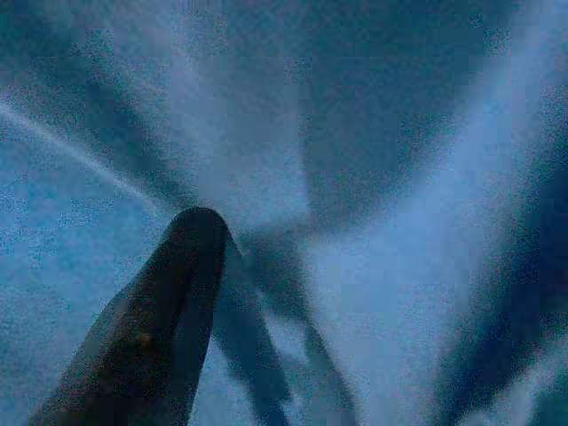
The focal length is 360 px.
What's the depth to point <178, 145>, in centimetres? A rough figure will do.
9 centimetres
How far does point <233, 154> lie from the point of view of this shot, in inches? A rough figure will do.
3 inches
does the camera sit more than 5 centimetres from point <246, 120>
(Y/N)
Y
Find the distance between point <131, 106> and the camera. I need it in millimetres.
81 millimetres
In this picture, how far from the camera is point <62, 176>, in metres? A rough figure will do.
0.09 metres
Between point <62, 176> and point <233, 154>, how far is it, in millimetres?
48 millimetres
